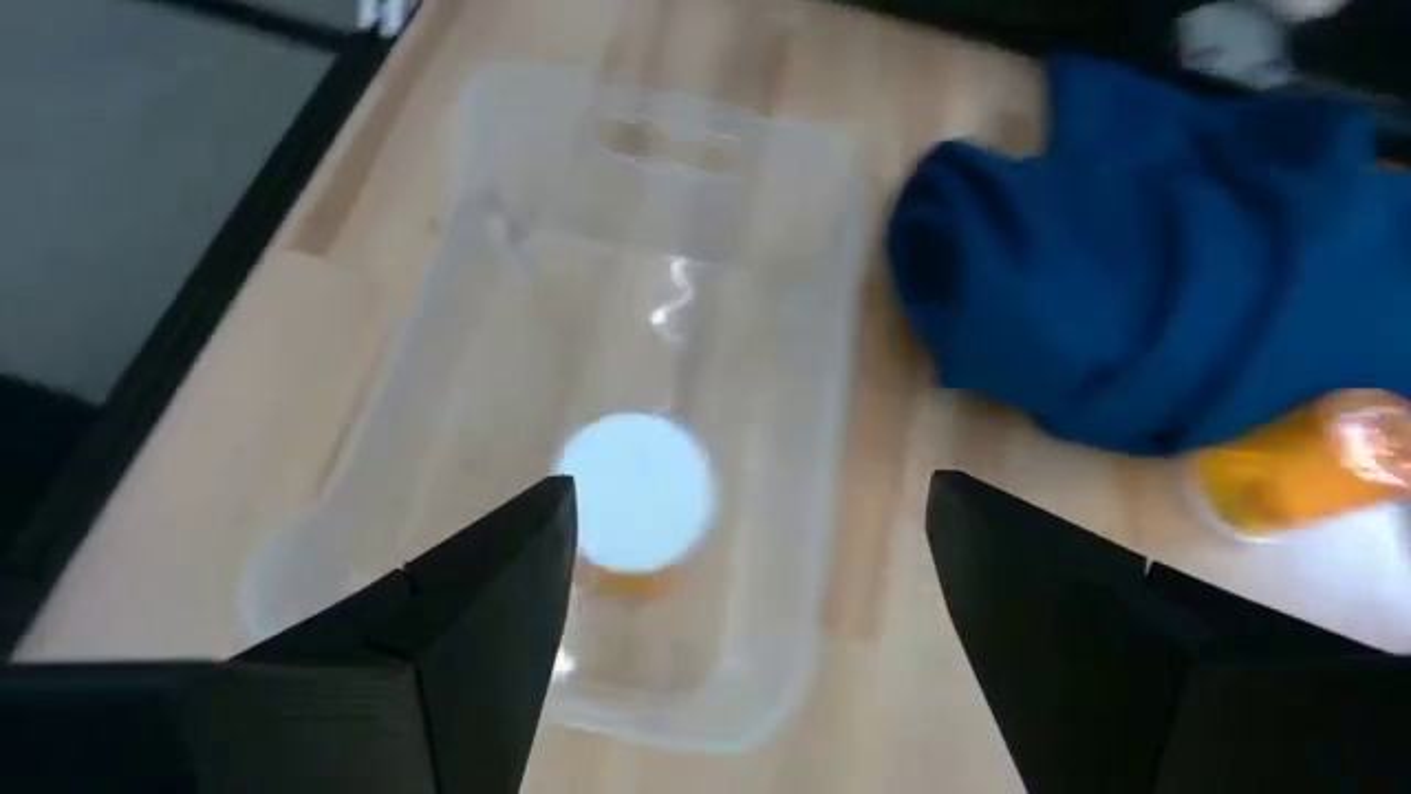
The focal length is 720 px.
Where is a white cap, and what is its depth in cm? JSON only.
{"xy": [633, 499], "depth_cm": 20.5}
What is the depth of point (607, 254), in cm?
31.2
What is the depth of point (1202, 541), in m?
0.292
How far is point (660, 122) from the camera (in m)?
0.348
